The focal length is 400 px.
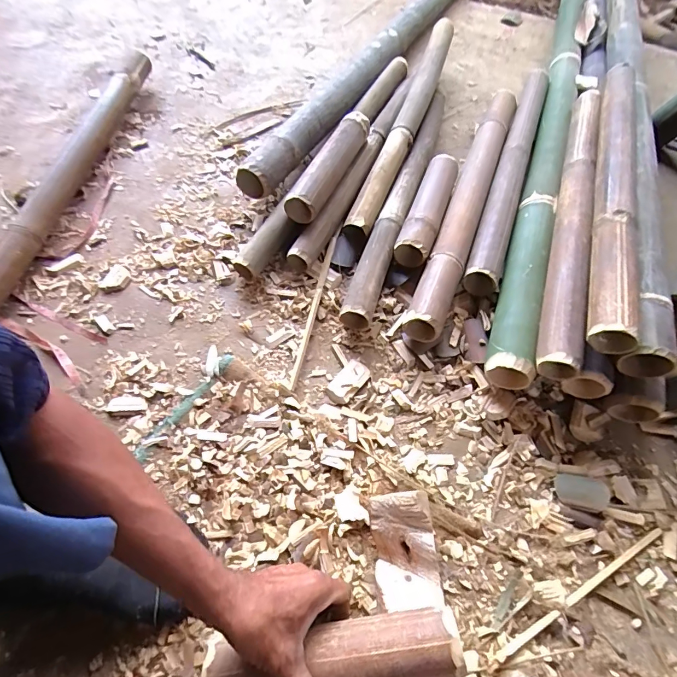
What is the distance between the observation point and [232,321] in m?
0.63

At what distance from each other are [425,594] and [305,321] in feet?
1.28

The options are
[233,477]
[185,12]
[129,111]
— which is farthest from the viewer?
[185,12]

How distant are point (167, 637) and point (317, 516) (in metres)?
0.20

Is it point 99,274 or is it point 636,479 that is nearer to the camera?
point 636,479

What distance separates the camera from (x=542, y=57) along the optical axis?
40.78 inches

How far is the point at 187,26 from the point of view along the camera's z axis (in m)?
0.98

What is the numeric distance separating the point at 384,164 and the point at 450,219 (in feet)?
0.54

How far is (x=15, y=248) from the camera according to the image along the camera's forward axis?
593 mm

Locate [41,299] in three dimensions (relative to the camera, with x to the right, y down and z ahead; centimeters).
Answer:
(-45.9, -5.9, 62.0)

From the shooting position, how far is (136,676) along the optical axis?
0.42 m

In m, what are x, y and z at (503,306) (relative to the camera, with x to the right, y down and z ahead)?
(0.249, -0.048, 0.605)

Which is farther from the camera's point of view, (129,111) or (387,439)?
(129,111)

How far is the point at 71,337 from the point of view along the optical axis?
23.38 inches

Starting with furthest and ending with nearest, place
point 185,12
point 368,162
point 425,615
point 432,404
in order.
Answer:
point 185,12 > point 368,162 > point 432,404 > point 425,615

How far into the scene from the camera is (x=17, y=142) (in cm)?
76.5

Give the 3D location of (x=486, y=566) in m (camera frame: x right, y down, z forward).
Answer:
(0.177, 0.272, 0.481)

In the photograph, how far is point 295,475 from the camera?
517 millimetres

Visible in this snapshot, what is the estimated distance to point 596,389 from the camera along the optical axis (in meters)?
0.54

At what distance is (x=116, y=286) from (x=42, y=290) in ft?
0.35

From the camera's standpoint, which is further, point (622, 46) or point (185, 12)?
point (185, 12)

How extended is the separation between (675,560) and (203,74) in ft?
3.91

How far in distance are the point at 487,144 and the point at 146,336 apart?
2.300 feet
